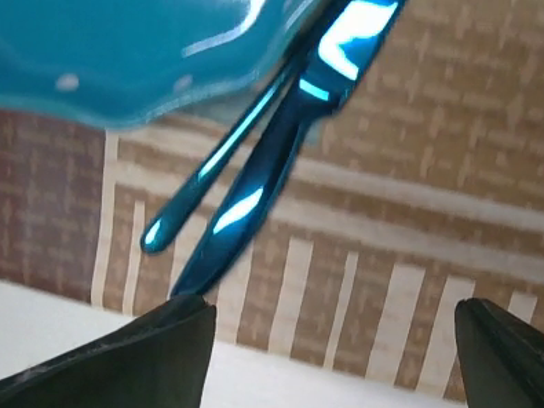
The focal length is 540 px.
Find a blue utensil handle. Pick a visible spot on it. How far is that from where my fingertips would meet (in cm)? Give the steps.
Where the fingertips would meet: pixel (331, 303), depth ~ 14.9 cm
Blue utensil handle: pixel (244, 208), depth ~ 20.9 cm
Forward = object depth - fingertip depth = 20.9 - 14.9 = 6.0 cm
Right of the fingertips ~ -3.5 cm
Down from the fingertips ~ -2.9 cm
Distance = sqrt(forward**2 + right**2 + down**2) = sqrt(6.0**2 + (-3.5)**2 + (-2.9)**2) = 7.5 cm
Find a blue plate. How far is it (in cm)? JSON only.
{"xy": [106, 18], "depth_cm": 18.6}
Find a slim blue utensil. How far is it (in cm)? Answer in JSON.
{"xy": [346, 50], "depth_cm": 18.5}
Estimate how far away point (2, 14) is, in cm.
19.1
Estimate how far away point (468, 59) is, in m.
0.182
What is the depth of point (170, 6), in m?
0.182
